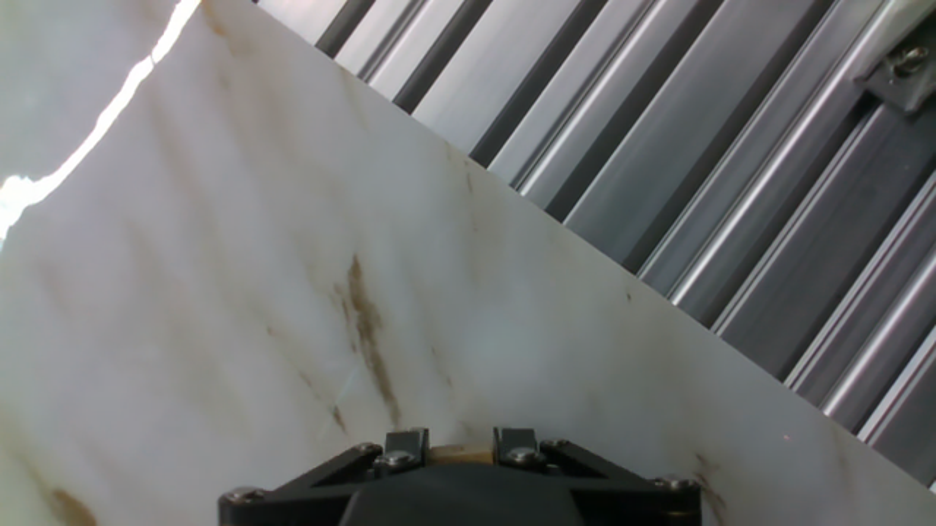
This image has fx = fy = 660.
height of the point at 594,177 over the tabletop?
0.0 inches.

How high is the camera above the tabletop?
11.0 inches.

